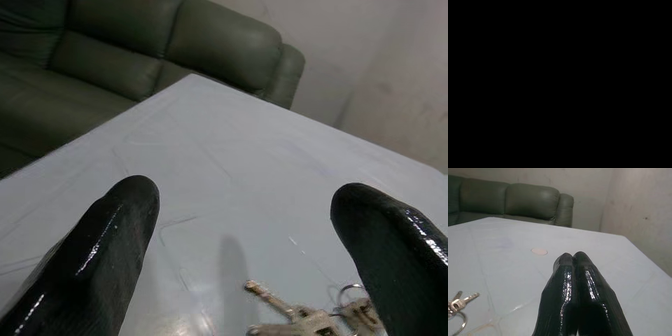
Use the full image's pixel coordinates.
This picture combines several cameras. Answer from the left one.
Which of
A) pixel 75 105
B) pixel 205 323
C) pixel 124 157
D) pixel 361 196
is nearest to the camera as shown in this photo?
pixel 361 196

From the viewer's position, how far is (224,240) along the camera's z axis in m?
0.208

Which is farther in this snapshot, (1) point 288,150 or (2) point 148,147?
(1) point 288,150

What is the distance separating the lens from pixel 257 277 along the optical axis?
18.8cm

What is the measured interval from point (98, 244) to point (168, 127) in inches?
12.20

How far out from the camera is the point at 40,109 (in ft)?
2.932

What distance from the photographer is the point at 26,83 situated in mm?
989

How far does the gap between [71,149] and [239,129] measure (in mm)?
278

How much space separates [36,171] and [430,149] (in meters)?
1.112

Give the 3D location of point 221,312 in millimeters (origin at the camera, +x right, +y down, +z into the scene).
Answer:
(-4, 79, 155)

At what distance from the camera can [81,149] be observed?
9.54 inches

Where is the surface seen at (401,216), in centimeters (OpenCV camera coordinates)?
(4.3, 1.2, 7.1)

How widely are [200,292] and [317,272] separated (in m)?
0.101

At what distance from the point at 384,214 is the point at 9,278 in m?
0.156

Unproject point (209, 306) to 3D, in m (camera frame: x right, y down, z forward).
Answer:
(-0.010, 0.075, 0.156)

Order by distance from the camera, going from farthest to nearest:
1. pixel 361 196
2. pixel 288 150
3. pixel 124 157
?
pixel 288 150
pixel 124 157
pixel 361 196

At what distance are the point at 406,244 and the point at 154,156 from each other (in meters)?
0.242

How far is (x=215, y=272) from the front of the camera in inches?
7.00

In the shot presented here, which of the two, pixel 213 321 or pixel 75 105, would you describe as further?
pixel 75 105

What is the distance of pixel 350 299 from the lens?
201mm

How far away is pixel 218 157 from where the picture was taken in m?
0.334

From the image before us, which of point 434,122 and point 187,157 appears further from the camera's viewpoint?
point 434,122

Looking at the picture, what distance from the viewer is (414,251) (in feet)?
0.210
